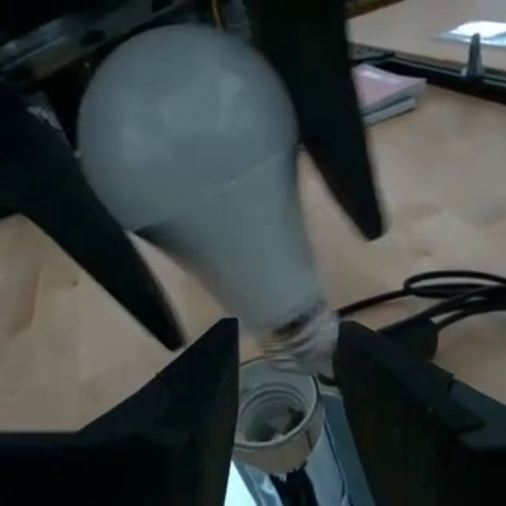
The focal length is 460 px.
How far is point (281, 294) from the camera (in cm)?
11.8
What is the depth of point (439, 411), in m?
0.063
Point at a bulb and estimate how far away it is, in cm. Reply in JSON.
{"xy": [190, 128], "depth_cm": 10.1}
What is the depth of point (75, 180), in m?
0.107
